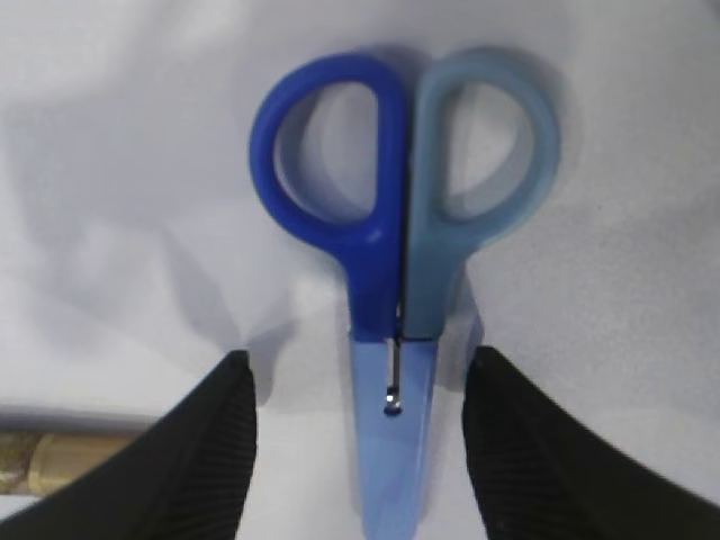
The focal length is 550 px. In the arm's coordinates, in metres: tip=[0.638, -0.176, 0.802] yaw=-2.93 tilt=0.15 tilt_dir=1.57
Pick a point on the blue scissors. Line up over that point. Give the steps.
Blue scissors: at (401, 255)
Where the gripper would land: (356, 364)
Offset right in the picture ≈ 0.008 m
Offset up in the picture ≈ 0.029 m
Picture right, in the arm's axes = (cos(yaw), sin(yaw)) = (cos(-2.93), sin(-2.93)) = (-0.978, -0.210)
Picture up, in the arm's axes = (-sin(yaw), cos(yaw)) = (0.210, -0.978)
Move = offset right · picture right + offset up · picture up = 0.008 · (-0.978, -0.210) + 0.029 · (0.210, -0.978) = (-0.002, -0.030) m
New position = tip + move = (0.638, -0.176) + (-0.002, -0.030) = (0.636, -0.206) m
Length of the move = √((-0.002)² + (-0.030)²) = 0.030 m
Lined up before the move (within 0.02 m)? 0.030 ≥ 0.02, so no
